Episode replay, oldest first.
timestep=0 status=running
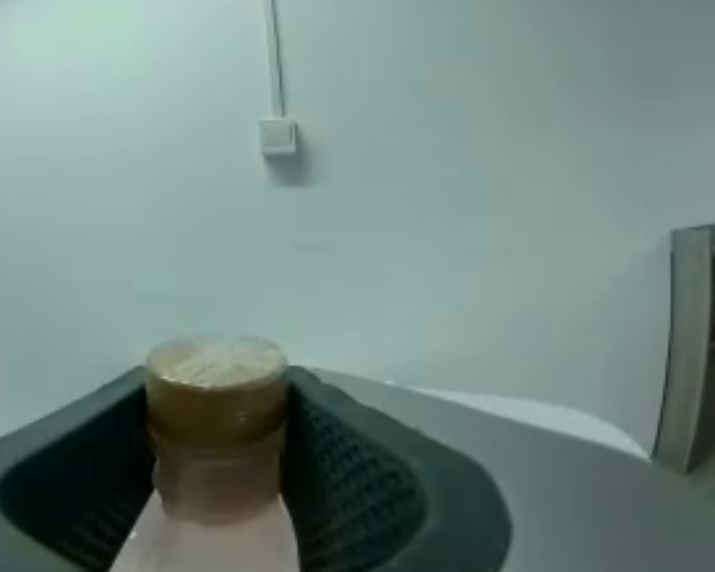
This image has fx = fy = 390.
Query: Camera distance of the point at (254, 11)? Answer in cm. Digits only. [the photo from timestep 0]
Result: 87.5
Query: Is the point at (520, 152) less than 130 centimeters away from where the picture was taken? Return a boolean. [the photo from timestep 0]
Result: true
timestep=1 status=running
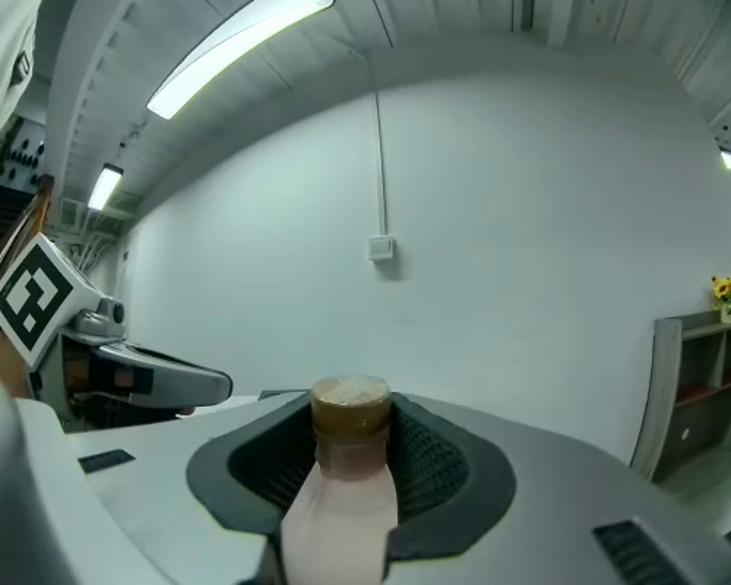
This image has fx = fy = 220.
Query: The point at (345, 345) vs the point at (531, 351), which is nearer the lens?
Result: point at (531, 351)
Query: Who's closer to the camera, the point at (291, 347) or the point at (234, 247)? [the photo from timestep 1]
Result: point at (291, 347)
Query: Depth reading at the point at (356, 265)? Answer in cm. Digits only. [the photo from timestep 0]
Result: 98.8
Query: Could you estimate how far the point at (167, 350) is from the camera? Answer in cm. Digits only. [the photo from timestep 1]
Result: 148.2
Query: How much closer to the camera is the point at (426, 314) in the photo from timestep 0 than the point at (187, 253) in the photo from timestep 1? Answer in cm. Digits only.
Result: 40.7
